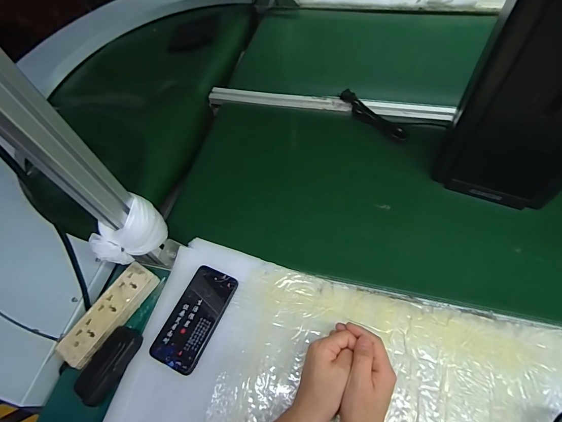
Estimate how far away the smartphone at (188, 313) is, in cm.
51.0
